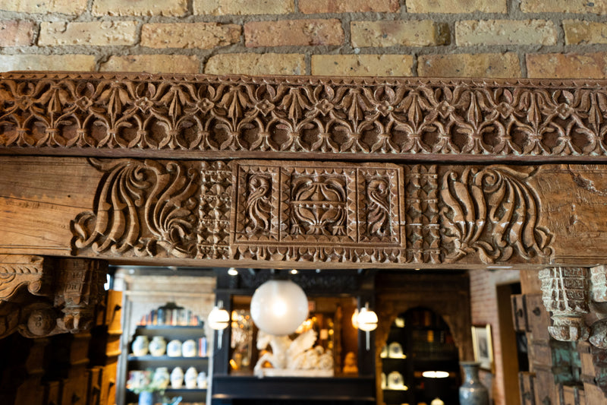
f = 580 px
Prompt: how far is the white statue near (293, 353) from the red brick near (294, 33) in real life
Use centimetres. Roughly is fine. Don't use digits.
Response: two hundred seventy-five centimetres

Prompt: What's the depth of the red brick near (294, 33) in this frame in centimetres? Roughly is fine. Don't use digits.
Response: one hundred twenty-five centimetres

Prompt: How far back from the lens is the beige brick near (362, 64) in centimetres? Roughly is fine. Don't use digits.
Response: one hundred twenty-four centimetres

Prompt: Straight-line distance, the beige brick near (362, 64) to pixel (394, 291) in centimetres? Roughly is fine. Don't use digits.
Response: three hundred twenty centimetres

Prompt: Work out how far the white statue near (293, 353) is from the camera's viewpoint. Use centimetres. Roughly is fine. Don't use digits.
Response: three hundred sixty-seven centimetres

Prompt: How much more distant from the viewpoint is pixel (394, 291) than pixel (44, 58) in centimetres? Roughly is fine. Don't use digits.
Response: two hundred ninety-nine centimetres

